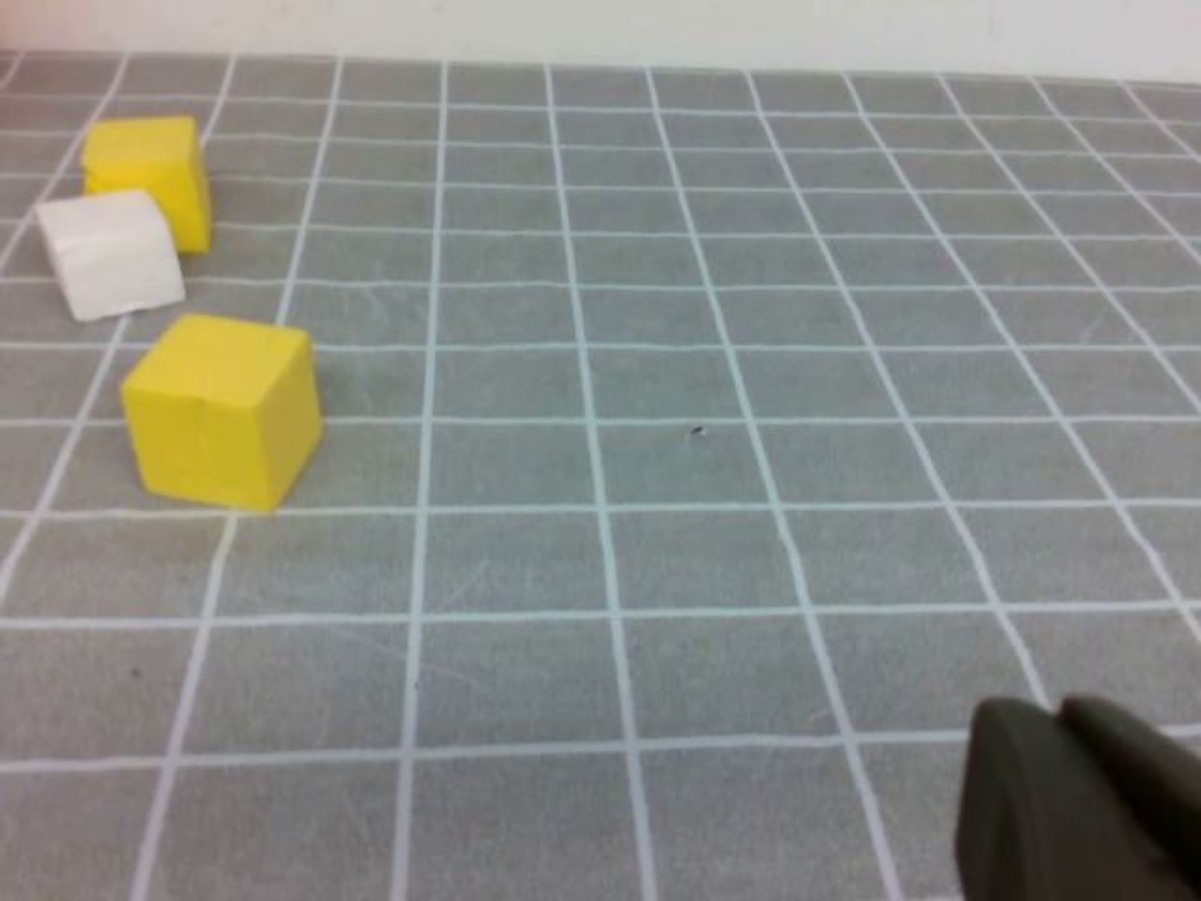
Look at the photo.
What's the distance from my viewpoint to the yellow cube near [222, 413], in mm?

281

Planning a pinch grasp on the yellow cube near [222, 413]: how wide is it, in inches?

2.1

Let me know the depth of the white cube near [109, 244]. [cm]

35.8

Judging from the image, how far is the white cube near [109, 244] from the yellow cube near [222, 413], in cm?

11.4

